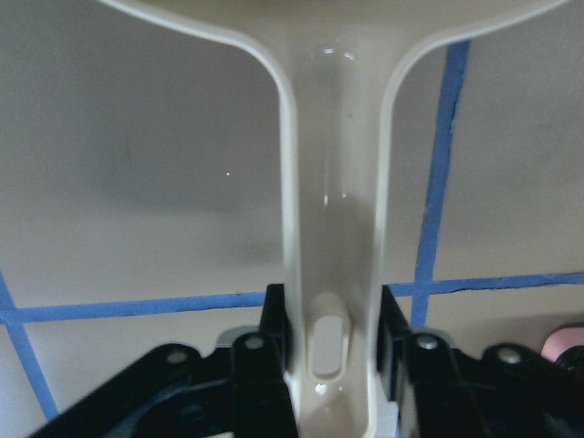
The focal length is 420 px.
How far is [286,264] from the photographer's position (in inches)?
5.65

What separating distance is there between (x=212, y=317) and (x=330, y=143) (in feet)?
0.437

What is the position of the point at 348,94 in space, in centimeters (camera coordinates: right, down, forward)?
(1.9, -4.5, 15.5)

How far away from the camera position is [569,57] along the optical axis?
0.202 m

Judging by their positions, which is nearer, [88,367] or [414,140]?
[414,140]

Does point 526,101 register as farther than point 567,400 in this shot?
Yes

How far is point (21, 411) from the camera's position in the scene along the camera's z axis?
25.7 centimetres

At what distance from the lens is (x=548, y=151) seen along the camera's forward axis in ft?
0.718

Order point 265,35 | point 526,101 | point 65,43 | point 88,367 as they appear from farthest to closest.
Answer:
point 88,367, point 526,101, point 65,43, point 265,35

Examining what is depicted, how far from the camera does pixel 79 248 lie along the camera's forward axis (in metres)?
0.220

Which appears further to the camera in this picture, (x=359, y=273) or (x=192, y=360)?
(x=359, y=273)

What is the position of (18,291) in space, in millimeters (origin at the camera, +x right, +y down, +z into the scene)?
(-149, 40, 226)

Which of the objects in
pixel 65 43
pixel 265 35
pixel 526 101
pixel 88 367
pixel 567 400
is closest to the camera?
pixel 567 400

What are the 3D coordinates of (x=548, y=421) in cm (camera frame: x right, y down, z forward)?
(5.6, 4.5, 9.2)

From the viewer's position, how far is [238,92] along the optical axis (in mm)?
195

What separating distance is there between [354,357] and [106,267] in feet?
0.473

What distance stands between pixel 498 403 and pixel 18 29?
0.721 ft

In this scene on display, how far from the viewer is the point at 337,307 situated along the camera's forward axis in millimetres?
153

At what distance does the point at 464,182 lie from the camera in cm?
22.2

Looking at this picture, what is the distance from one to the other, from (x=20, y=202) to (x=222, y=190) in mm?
99

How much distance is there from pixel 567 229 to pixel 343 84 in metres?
0.168

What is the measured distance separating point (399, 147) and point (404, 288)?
0.274 feet

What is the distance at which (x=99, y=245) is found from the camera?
220 mm
